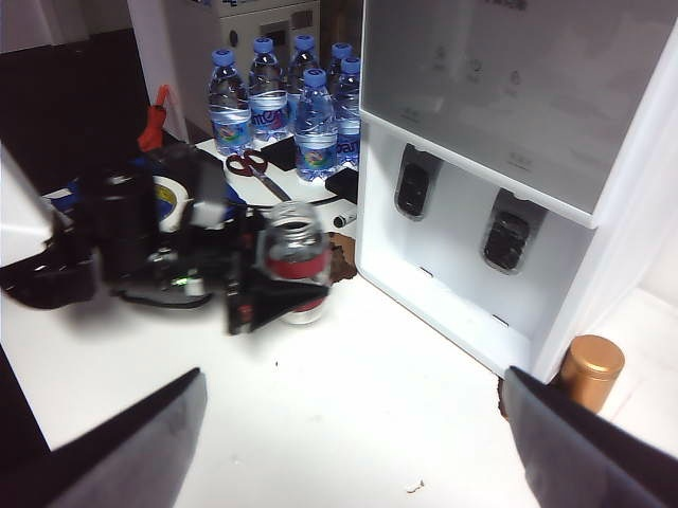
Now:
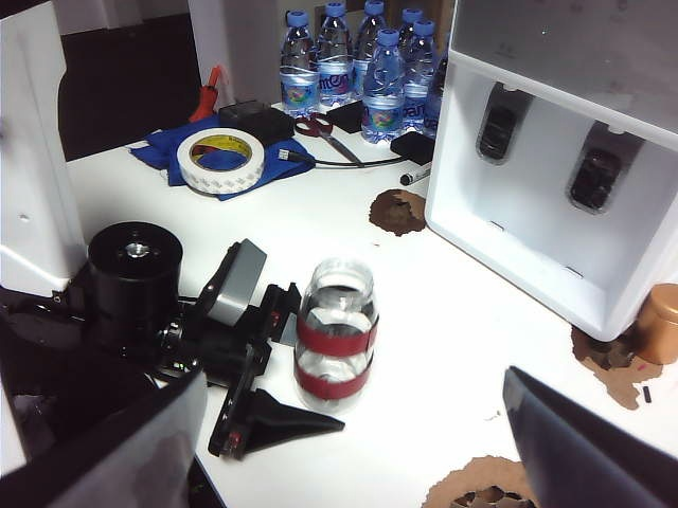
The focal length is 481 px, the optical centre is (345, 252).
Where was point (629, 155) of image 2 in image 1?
[536, 220]
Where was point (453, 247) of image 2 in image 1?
[385, 295]
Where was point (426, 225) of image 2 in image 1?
[358, 273]
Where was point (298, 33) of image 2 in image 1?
[224, 72]
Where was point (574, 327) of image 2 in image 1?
[501, 380]
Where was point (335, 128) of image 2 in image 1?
[269, 166]
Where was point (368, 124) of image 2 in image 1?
[301, 163]
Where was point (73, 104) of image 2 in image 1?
[15, 126]
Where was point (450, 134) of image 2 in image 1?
[371, 187]
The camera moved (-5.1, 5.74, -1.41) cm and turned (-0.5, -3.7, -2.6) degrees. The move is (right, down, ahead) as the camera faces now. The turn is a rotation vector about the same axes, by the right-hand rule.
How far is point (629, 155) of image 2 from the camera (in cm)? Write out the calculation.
Same point in image 1: (536, 220)
Lens distortion: small
Without the rotation = (536, 220) rotated by (0.5, 3.7, 2.6) degrees = (574, 224)
Shift in y = 224 - 155 = 69 px
Pixels from centre = 224 - 252 = -28 px
Depth = (focal length * move down - pixels from centre * move ahead) / shift = (481 * 5.74 - (-28) * (-1.41)) / 69 = (2760.94 - 39.48) / 69 = 2721.46 / 69 = 39.4 cm
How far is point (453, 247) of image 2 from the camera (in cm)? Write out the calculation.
Same point in image 1: (385, 295)
Lens distortion: small
Without the rotation = (385, 295) rotated by (0.5, 3.7, 2.6) degrees = (415, 294)
Shift in y = 294 - 247 = 47 px
Pixels from centre = 294 - 252 = 42 px
Depth = (focal length * move down - pixels from centre * move ahead) / shift = (481 * 5.74 - 42 * (-1.41)) / 47 = (2760.94 - (-59.22)) / 47 = 2820.16 / 47 = 60.0 cm
